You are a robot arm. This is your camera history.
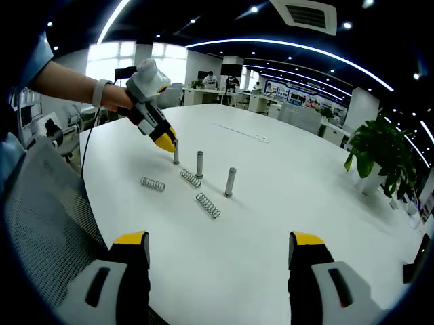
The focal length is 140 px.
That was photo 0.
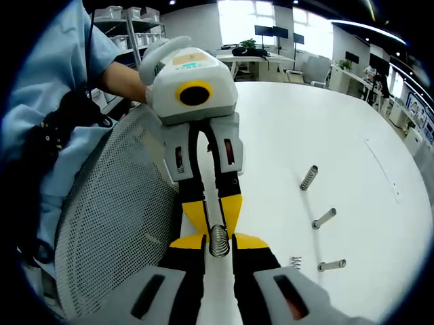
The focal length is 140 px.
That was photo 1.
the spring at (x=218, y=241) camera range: 0.4ft
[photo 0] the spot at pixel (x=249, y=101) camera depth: 16.4ft
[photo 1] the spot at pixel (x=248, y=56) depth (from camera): 5.1ft
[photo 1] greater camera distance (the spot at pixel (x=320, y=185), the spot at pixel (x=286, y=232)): the spot at pixel (x=320, y=185)
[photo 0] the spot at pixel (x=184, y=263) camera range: 0.5ft
